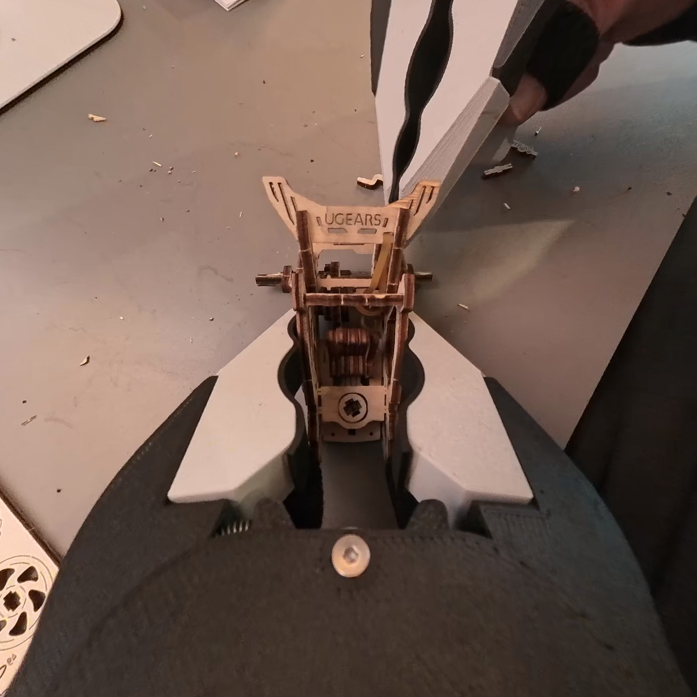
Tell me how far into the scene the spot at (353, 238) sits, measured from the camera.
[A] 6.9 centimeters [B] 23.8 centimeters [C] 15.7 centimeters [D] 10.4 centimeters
[D]
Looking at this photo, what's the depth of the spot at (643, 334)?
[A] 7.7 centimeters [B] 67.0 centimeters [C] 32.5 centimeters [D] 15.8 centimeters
[D]
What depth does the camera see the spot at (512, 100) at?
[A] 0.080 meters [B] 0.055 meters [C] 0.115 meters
[C]
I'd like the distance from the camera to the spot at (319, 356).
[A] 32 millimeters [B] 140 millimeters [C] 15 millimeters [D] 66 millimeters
[B]
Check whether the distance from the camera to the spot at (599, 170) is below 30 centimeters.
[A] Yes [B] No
[A]
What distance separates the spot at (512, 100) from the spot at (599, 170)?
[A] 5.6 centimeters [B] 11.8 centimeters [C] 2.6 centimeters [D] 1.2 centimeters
[B]
